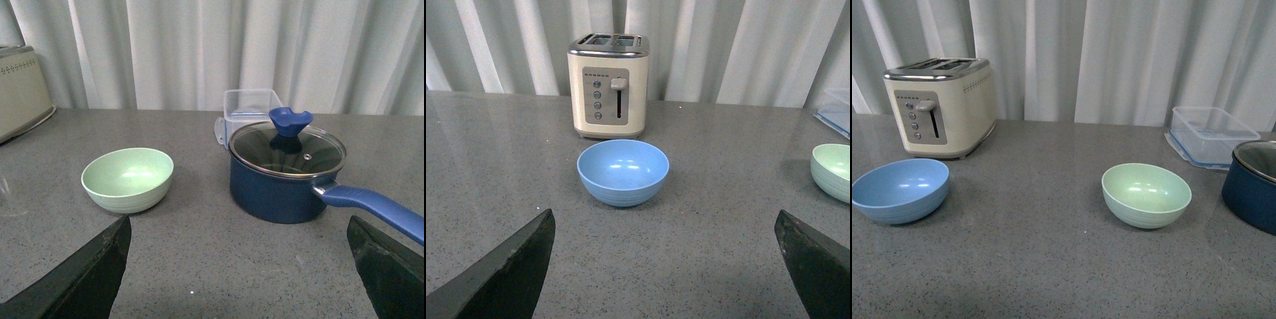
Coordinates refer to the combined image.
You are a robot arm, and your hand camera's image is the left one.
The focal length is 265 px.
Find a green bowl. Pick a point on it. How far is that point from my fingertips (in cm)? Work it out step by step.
Where the fingertips would meet: pixel (232, 221), depth ≈ 10.0 cm
Green bowl: pixel (128, 180), depth ≈ 45.2 cm
Forward = object depth - fingertip depth = 45.2 - 10.0 = 35.2 cm
Right of the fingertips ≈ -15.1 cm
Down from the fingertips ≈ 0.8 cm
Straight-line distance = sqrt(forward^2 + right^2 + down^2) = sqrt(35.2^2 + (-15.1)^2 + 0.8^2) = 38.3 cm
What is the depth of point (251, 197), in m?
0.375
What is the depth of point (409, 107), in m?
0.762
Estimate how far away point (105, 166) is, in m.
0.430
